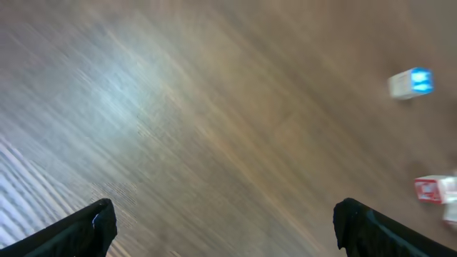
The white cube seen at [411, 83] appears at a camera distance of 31 centimeters.
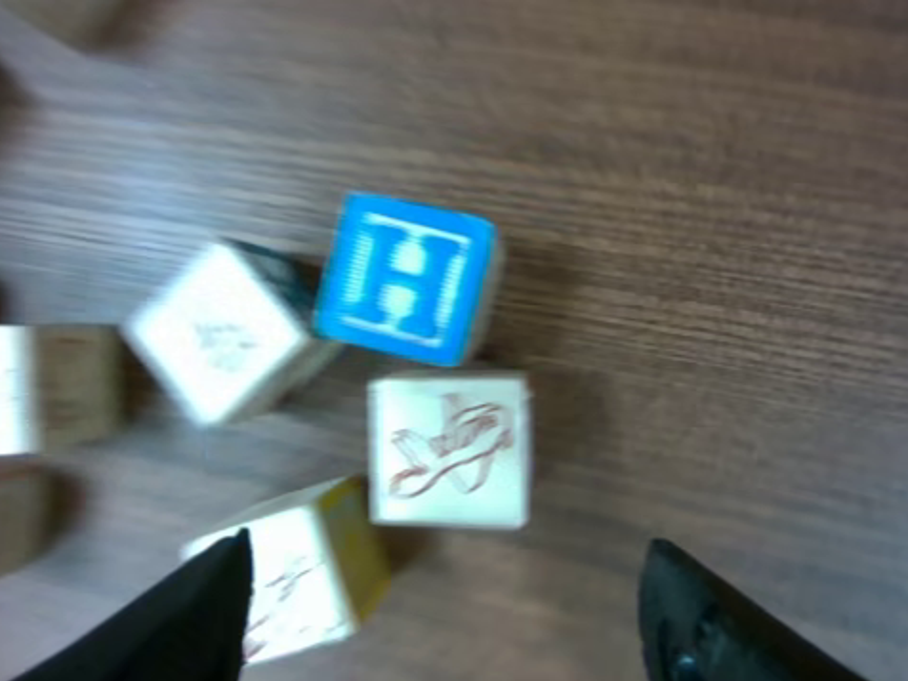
The white cube seen at [14, 388] appears at a camera distance of 14 centimeters.
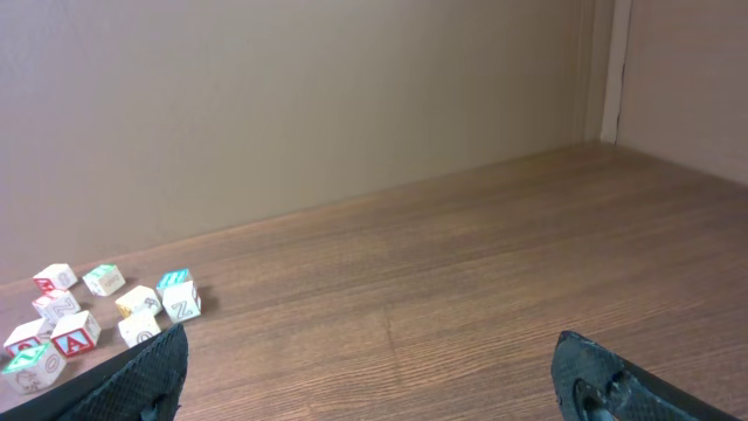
The pale cream wooden cube seen at [138, 328] appears at a camera distance of 38 centimeters.
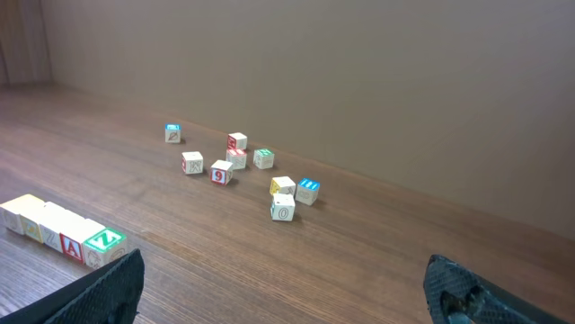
The green-faced cube seen at [104, 248] appears at a camera distance of 29 centimeters.
